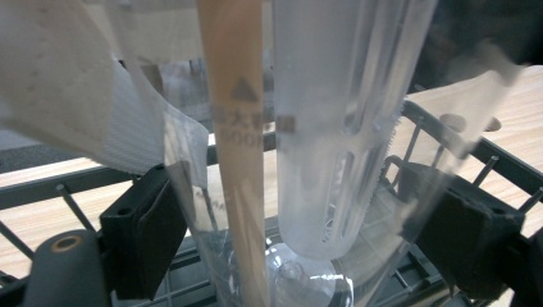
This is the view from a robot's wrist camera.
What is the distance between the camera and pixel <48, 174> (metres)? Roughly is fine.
0.26 m.

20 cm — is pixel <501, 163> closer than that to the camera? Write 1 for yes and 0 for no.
1

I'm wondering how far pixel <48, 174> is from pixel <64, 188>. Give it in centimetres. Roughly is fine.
20 cm.

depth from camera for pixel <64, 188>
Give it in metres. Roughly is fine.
0.11 m.

